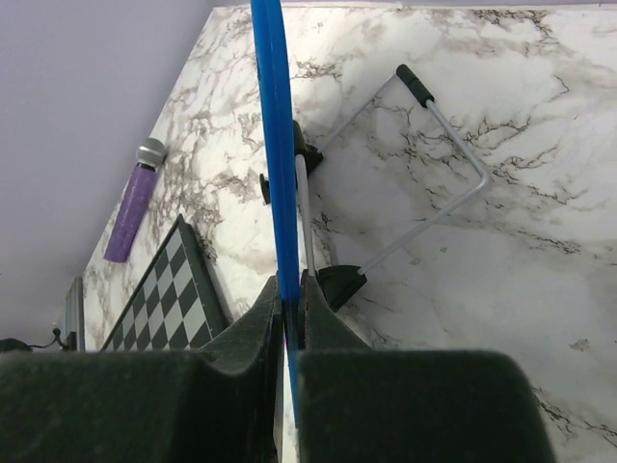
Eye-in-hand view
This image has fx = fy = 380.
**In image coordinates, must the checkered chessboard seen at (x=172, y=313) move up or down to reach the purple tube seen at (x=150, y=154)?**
up

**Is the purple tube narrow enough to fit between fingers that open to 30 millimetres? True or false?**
false

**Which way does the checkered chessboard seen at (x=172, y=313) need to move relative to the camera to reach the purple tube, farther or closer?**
farther

